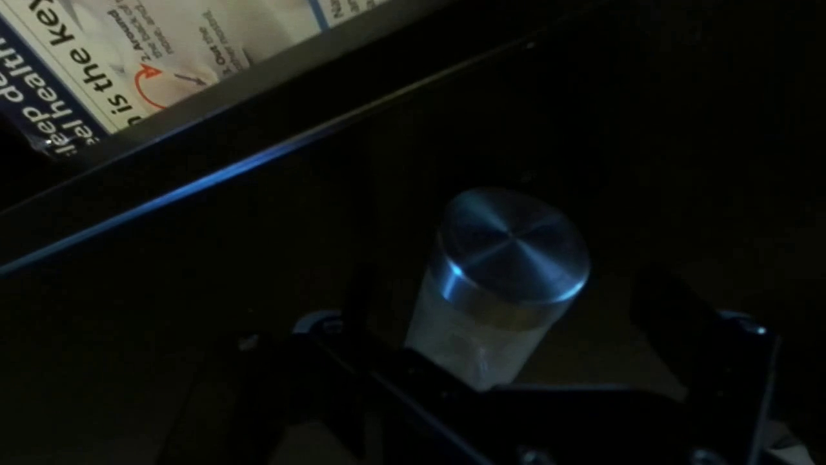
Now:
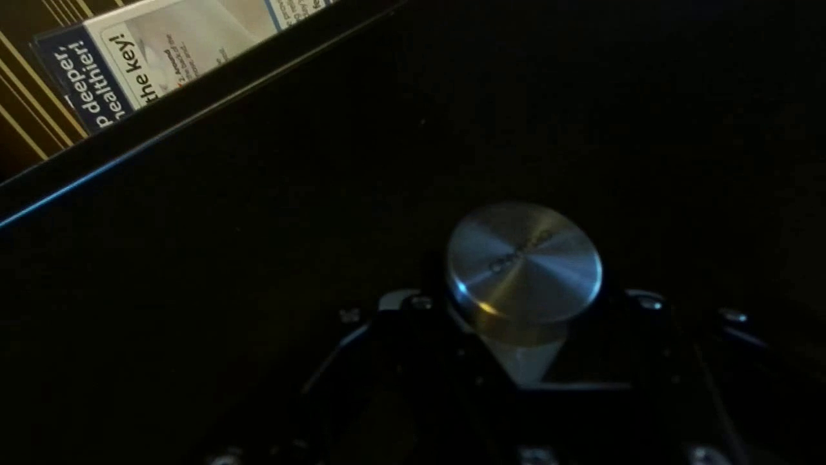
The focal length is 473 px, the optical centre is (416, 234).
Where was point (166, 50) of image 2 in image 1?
[112, 11]
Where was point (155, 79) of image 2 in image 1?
[102, 56]
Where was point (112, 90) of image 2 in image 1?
[35, 70]
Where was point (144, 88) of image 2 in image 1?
[87, 69]
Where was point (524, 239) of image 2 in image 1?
moved
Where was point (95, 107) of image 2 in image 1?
[16, 94]
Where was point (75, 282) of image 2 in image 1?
[42, 352]
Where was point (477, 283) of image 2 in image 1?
moved
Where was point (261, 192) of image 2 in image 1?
[281, 274]
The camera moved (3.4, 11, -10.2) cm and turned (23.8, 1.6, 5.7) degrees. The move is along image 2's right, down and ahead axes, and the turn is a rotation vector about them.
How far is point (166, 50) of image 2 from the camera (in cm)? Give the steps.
In image 1: (112, 11)
Lens distortion: small
Corrected for the turn = (112, 11) rotated by (-23.8, -1.6, -5.7) degrees = (110, 249)
Disparity in y = 249 - 50 = 199 px
Pixels from centre = 249 - 234 = 15 px
Depth = (focal length × move down - pixels from centre × move ahead) / disparity = (473 × 11 - 15 × (-10.2)) / 199 = (5203 - (-153)) / 199 = 5356 / 199 = 26.9 cm
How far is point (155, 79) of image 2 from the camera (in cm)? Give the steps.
In image 1: (102, 56)
Lens distortion: small
Corrected for the turn = (102, 56) rotated by (-23.8, -1.6, -5.7) degrees = (93, 290)
Disparity in y = 290 - 79 = 211 px
Pixels from centre = 290 - 234 = 56 px
Depth = (focal length × move down - pixels from centre × move ahead) / disparity = (473 × 11 - 56 × (-10.2)) / 211 = (5203 - (-571.2)) / 211 = 5774.2 / 211 = 27.4 cm
